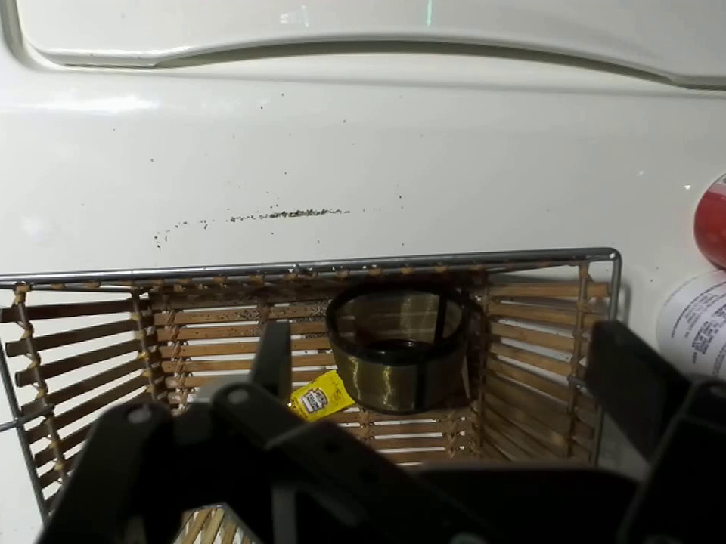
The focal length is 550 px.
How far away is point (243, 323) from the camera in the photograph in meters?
0.336

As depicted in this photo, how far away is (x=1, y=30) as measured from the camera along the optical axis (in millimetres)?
279

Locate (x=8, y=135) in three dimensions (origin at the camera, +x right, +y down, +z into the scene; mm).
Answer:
(-191, -74, 291)

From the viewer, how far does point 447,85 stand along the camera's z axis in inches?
11.89

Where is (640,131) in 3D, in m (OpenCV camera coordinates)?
(0.153, -0.078, 0.316)

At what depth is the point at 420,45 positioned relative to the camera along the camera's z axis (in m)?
0.299

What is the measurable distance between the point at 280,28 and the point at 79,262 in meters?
0.173

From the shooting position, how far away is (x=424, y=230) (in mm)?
323

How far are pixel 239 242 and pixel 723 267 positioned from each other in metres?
0.272

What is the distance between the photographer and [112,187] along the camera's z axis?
0.302 meters

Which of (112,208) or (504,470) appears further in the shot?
(112,208)

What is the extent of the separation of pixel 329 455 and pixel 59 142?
0.907 feet

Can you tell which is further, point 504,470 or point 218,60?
point 218,60

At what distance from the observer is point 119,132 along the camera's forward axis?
0.294 m

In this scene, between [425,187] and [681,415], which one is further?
[425,187]

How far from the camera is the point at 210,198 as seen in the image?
12.15 inches

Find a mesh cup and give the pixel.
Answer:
(383, 381)

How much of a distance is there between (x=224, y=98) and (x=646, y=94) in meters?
0.230
